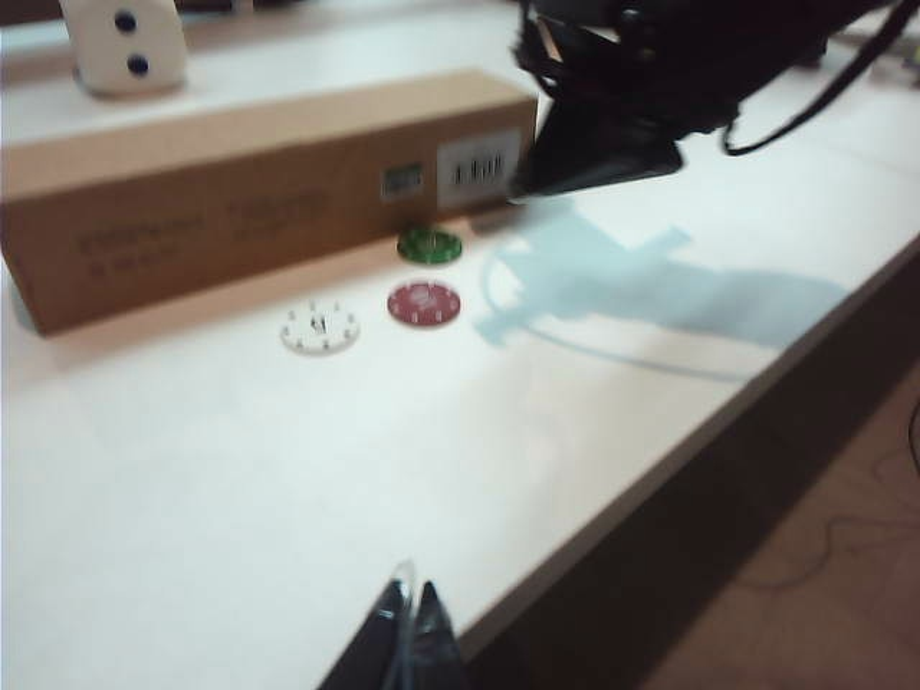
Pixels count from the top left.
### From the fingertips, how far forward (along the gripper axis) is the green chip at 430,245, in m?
0.300 m.

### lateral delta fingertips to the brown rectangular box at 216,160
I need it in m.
0.114 m left.

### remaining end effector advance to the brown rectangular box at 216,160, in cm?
24.7 cm.

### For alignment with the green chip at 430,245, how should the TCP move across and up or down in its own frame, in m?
0.018 m left; 0.054 m down.

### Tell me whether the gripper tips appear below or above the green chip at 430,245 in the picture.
Below.

